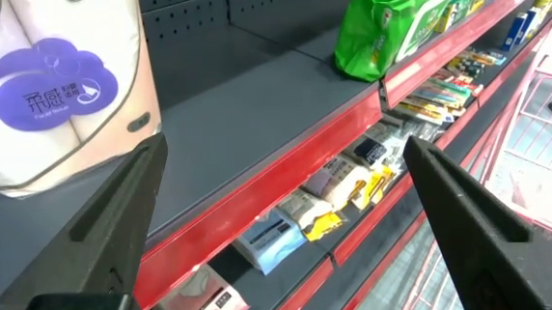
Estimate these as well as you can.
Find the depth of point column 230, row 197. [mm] 276
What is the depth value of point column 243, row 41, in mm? 508
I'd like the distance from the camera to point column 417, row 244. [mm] 1250
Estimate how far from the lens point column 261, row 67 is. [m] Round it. 0.44
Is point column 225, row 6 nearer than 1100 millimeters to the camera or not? yes
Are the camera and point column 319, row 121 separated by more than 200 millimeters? yes
